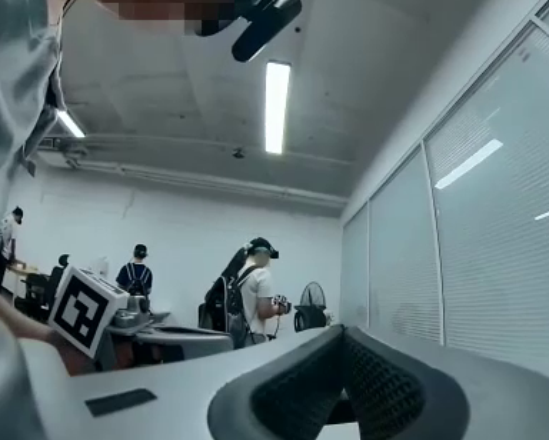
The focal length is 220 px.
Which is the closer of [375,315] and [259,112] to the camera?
[375,315]

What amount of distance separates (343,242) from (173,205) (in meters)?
3.25

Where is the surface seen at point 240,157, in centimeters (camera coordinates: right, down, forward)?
(-51.1, -90.0, 319.4)

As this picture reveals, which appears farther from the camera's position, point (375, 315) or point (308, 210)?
point (308, 210)

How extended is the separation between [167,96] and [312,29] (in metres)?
2.74

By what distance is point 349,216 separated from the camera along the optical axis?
3.38 m

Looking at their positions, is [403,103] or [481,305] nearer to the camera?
[481,305]

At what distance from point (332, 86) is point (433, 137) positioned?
6.166 ft

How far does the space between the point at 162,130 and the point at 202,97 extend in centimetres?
158.7

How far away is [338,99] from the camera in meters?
2.81

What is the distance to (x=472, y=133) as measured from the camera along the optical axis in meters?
0.89

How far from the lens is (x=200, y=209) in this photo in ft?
13.57

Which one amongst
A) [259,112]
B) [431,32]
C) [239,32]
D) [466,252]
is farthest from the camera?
[259,112]

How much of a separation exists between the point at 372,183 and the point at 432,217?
1.40 metres

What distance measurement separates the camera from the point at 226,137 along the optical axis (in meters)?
4.29

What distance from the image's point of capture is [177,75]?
3102mm

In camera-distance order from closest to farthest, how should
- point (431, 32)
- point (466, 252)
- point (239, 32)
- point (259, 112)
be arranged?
point (466, 252) → point (431, 32) → point (239, 32) → point (259, 112)

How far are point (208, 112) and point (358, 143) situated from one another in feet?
8.87

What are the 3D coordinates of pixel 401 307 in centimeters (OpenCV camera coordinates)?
(98.8, 73.8, 146.9)

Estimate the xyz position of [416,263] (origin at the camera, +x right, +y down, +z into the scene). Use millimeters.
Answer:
(1035, 338, 1345)

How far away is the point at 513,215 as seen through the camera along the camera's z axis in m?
0.58

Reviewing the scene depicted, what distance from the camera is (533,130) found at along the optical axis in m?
0.47

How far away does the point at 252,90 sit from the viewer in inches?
124.72
